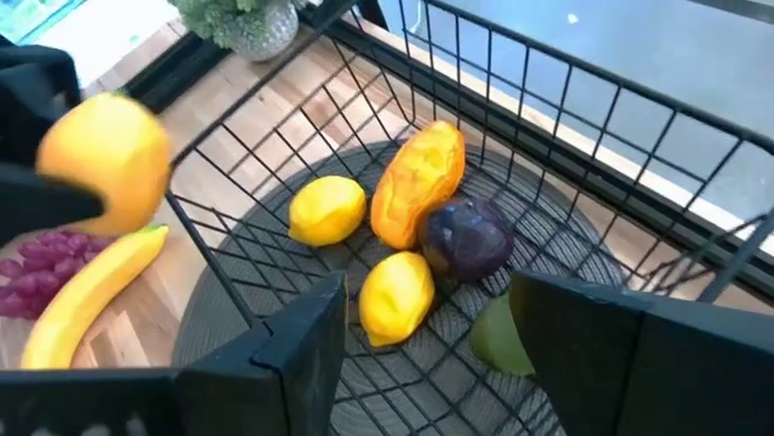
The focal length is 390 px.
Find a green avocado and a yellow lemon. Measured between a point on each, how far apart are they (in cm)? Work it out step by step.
Green avocado: at (496, 343), depth ~ 23.7 cm
Yellow lemon: at (329, 201), depth ~ 32.1 cm
Offset across the image ~ 14.6 cm
Depth offset = 32.1 - 23.7 = 8.4 cm
Total distance = sqrt(offset across the image**2 + depth offset**2) = sqrt(14.6**2 + 8.4**2) = 16.8 cm
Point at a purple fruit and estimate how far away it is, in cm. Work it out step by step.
Pixel: (466, 235)
Edge pixels: (427, 258), (506, 218)
Apparent size = sqrt((506 - 427)**2 + (258 - 218)**2) = 89 px
Actual size ~ 6.0 cm
Distance = focal length * actual size / apparent size = 390 * 6.0 / 89 = 26.3 cm
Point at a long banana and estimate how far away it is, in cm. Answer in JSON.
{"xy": [109, 273], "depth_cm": 37.4}
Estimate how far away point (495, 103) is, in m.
0.353
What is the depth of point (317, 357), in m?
0.074
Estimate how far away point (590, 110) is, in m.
1.216
